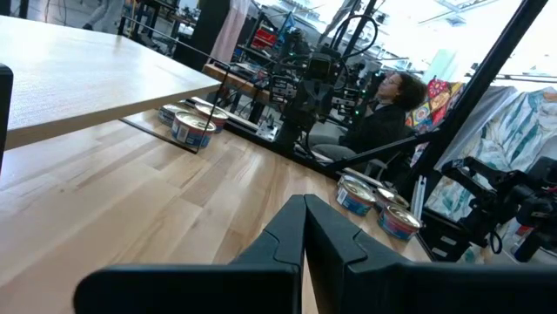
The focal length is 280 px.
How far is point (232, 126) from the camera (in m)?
0.756
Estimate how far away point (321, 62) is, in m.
0.579
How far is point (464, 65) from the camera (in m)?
3.877
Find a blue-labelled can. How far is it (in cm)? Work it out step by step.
Location: (188, 126)
Edges: (172, 124), (210, 136)
Size in pixels = √((210 - 172)² + (136 - 124)²) = 40 px
Actual size ≈ 7.7 cm
Distance from the camera = focal length × actual size / size in pixels = 280 × 7.7 / 40 = 53.9 cm
